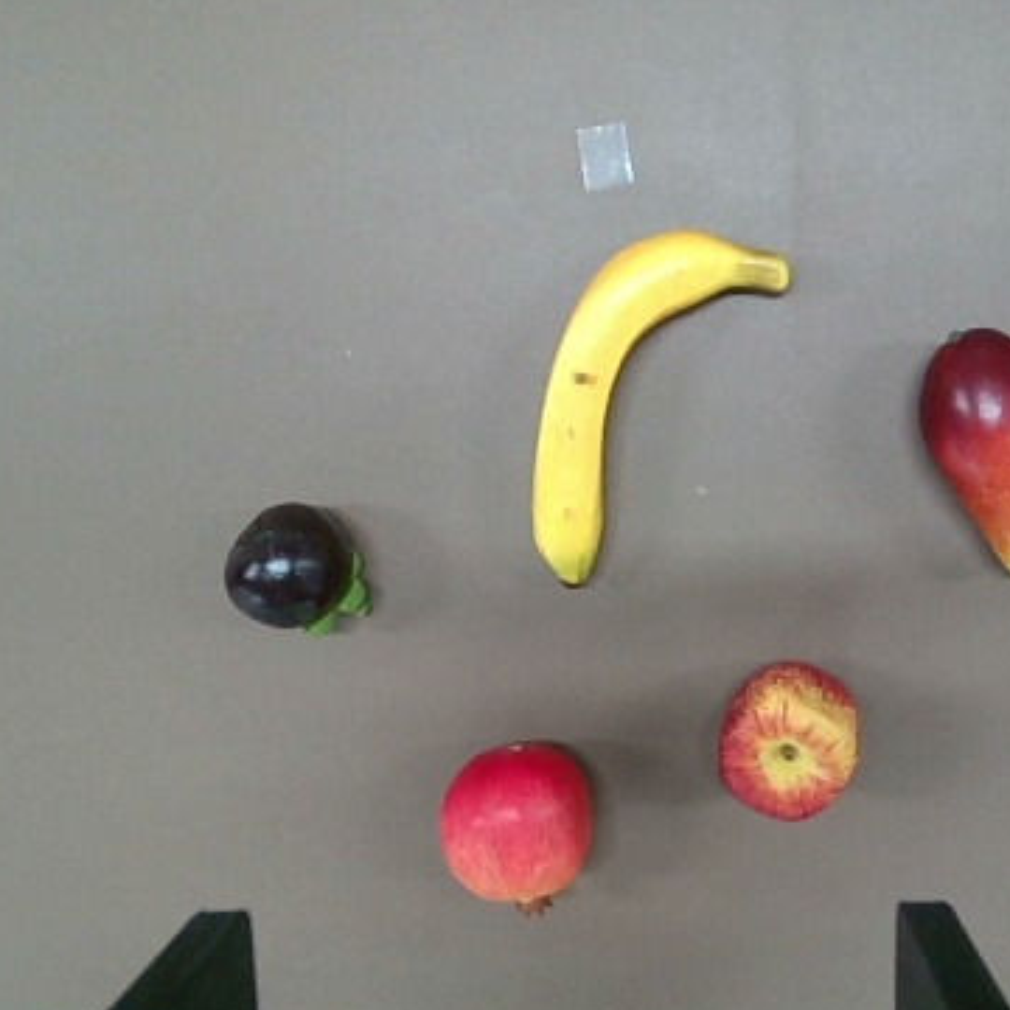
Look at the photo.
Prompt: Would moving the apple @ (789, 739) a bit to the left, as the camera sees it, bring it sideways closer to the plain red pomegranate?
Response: yes

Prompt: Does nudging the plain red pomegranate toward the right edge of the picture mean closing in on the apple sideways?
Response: yes

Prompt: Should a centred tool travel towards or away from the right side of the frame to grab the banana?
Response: towards

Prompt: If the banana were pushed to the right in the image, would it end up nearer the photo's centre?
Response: no

